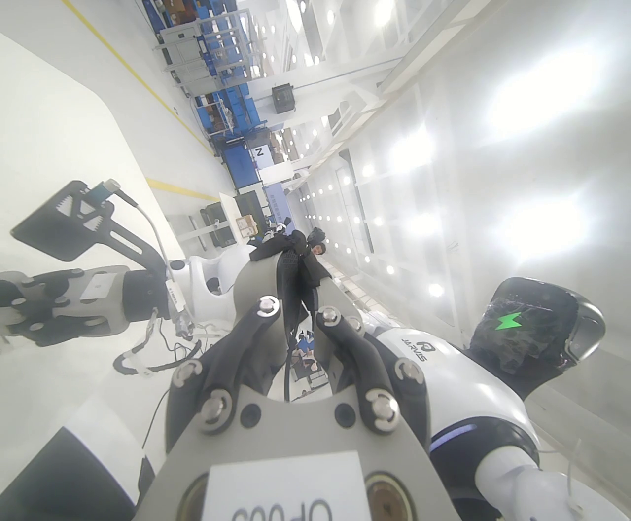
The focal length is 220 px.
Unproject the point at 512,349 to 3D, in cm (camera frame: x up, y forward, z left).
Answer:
(-18.9, 46.2, -44.0)

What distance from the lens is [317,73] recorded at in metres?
4.768

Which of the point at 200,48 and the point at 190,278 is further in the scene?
the point at 200,48

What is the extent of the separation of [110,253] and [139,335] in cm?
17.9

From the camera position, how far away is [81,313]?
0.647ft

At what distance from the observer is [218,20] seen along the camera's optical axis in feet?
13.081

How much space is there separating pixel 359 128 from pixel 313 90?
1757 millimetres

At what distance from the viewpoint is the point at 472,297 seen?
4156mm

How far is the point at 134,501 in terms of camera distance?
625 mm

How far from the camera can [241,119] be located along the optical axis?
515.0cm

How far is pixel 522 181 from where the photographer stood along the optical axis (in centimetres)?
306.7

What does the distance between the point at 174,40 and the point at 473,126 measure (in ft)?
17.487

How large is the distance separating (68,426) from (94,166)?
0.641 m

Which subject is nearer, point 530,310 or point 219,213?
point 530,310

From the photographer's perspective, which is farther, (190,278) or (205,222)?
(205,222)

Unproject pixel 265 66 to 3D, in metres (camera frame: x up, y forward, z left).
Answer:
(4.340, 4.957, 0.860)

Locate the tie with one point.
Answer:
(287, 380)

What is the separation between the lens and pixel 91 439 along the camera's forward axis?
1.920ft
